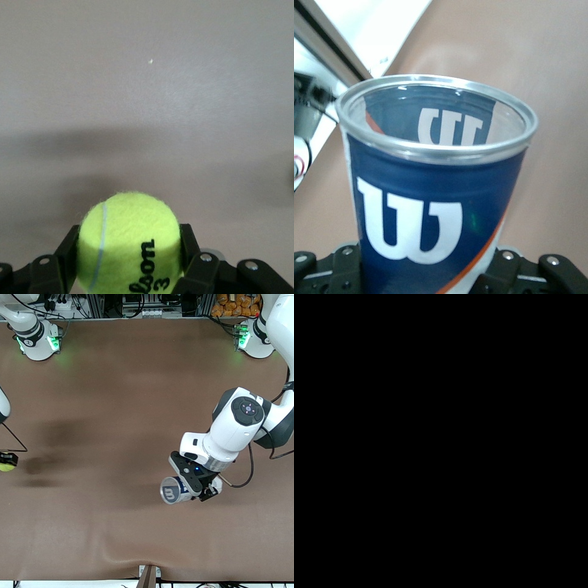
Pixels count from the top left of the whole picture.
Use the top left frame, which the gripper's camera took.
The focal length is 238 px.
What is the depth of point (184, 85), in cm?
25.8
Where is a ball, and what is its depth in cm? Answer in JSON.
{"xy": [128, 245], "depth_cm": 11.5}
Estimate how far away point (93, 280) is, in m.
0.114
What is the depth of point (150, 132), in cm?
26.4
